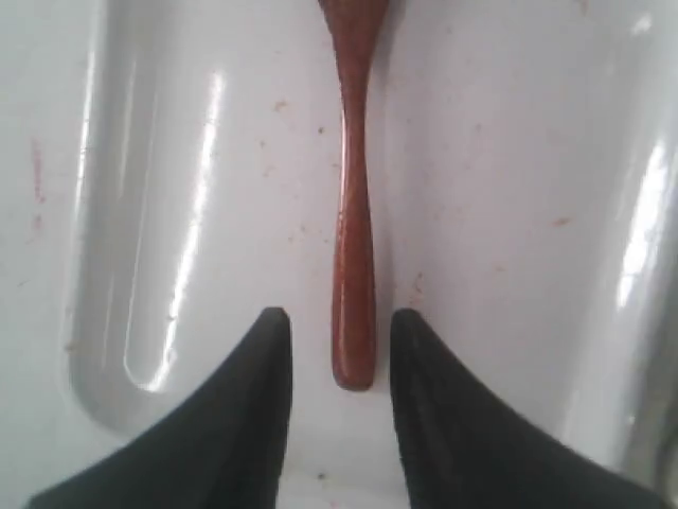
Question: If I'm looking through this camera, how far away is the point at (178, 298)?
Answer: 18.0cm

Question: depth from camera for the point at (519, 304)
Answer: 16.7cm

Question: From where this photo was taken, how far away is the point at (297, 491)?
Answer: 17.6cm

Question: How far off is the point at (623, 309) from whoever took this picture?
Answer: 16.3cm

